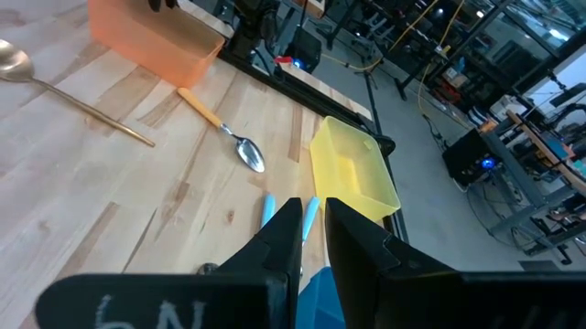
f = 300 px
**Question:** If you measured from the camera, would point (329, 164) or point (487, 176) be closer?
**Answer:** point (329, 164)

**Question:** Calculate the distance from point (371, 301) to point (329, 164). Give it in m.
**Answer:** 0.43

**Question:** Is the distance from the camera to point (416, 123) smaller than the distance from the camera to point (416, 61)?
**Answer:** Yes.

